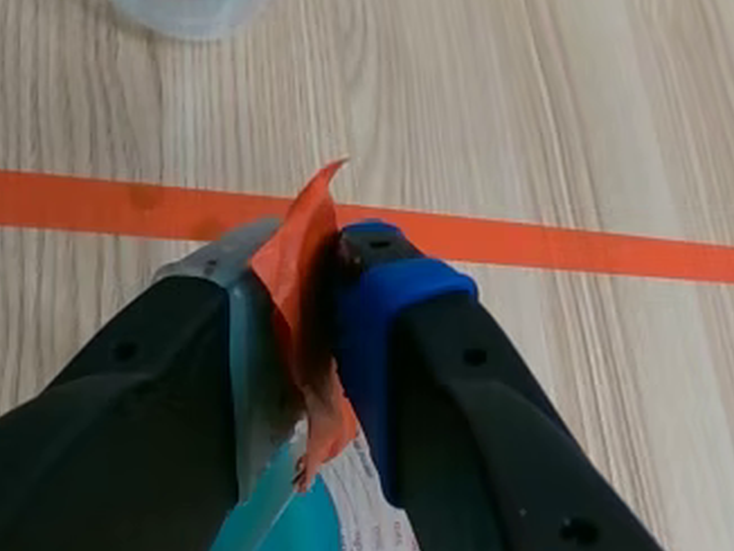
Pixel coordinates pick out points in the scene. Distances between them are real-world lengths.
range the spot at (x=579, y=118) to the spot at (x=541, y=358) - 5.0 inches.
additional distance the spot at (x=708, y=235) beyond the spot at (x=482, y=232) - 2.3 inches.
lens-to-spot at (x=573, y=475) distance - 2.9 inches.
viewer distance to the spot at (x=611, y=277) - 15.3 inches.
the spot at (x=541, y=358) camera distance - 14.1 inches.
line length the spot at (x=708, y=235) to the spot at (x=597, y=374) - 4.4 inches.
